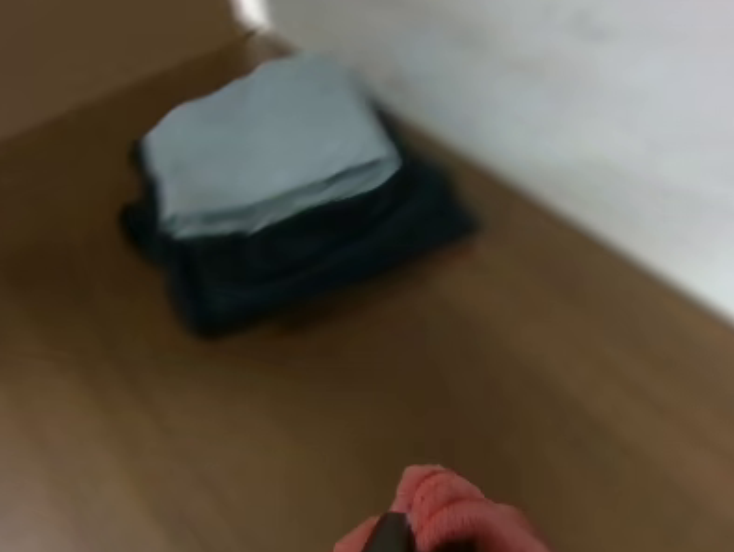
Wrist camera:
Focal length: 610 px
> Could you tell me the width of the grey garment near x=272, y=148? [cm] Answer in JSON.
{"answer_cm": 20.0}
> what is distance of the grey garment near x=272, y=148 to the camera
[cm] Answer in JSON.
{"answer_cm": 52.9}
